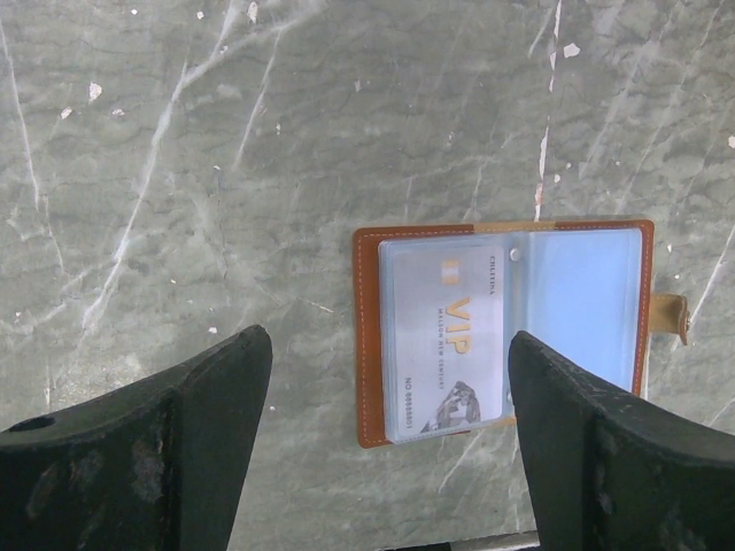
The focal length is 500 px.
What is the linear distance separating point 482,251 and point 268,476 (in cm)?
14.4

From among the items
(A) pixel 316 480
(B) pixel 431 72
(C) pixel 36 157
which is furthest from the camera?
(A) pixel 316 480

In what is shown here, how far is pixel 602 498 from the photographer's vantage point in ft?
0.24

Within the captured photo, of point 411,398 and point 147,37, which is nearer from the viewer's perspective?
point 147,37

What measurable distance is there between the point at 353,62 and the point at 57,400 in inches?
7.28

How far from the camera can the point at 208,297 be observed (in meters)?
0.22

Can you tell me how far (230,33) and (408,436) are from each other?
7.37 inches

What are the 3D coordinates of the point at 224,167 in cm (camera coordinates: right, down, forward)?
(-5.8, -4.4, 20.8)

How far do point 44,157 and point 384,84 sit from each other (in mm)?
136

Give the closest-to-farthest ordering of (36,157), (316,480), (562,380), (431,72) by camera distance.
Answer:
(562,380)
(36,157)
(431,72)
(316,480)

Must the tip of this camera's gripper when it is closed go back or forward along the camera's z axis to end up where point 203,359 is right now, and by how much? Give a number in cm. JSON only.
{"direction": "back", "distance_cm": 3.5}

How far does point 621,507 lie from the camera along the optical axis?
2.65 inches

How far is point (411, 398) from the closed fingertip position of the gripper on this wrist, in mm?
87

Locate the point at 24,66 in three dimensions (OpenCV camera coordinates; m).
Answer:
(-0.124, -0.076, 0.190)

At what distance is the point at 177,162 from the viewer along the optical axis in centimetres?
20.5

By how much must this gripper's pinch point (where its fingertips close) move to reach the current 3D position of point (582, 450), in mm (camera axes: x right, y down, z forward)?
(31, 12, -67)

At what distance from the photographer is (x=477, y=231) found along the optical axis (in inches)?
9.20

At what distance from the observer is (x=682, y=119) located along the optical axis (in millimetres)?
247

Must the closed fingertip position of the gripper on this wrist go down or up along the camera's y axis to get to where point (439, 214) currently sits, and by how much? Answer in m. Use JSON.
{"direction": "up", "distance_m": 0.047}

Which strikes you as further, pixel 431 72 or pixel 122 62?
pixel 431 72

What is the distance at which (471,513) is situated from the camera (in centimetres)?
26.0

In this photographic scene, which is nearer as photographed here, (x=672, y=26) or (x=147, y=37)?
(x=147, y=37)

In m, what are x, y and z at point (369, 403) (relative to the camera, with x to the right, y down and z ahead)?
(0.001, 0.059, 0.229)

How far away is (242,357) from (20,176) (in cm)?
13.4

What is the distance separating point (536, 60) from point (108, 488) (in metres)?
0.23

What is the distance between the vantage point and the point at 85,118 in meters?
0.20

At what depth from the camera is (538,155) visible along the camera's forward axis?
23.4cm
